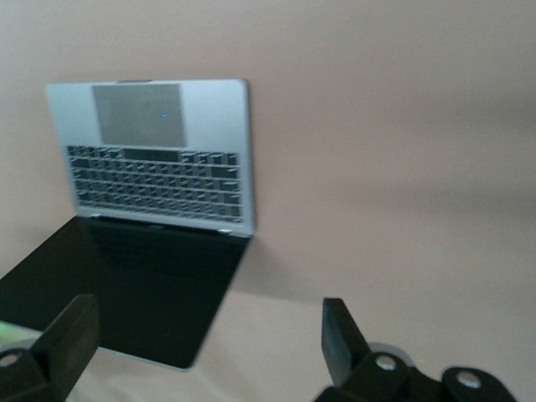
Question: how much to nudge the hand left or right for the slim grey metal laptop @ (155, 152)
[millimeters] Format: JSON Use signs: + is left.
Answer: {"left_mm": 99}

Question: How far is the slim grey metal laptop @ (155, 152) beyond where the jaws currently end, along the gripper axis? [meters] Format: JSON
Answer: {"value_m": 0.37}

